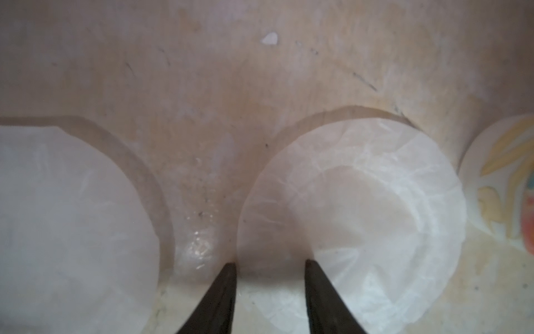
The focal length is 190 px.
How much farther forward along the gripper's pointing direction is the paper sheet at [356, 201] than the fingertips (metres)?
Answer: 0.015 metres
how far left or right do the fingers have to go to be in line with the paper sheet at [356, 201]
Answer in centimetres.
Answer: Right: 4.4 centimetres
